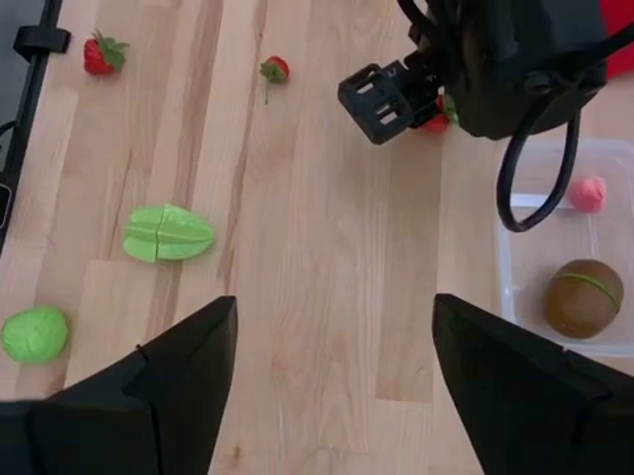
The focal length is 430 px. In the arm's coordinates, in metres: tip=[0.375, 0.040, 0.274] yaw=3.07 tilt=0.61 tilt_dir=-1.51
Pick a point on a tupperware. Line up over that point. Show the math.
Tupperware: pixel (584, 251)
Going straight down, the gripper lands at: (331, 336)
Error right in the image: about 0.226 m
Error up in the image: about 0.072 m
Image right, in the arm's axes = (cos(yaw), sin(yaw)) = (cos(3.07), sin(3.07)) = (-0.997, 0.072)
Image up, in the arm's axes = (-sin(yaw), cos(yaw)) = (-0.072, -0.997)
Move = error right * image right + error up * image up = 0.226 * (-0.997, 0.072) + 0.072 * (-0.072, -0.997) = (-0.231, -0.056) m
New position = tip + move = (0.375, 0.040) + (-0.231, -0.056) = (0.144, -0.016) m
Distance to move = sqrt((-0.231)^2 + (-0.056)^2) = 0.238 m
Lined up to begin with (within 0.02 m)? 0.238 >= 0.02, so no
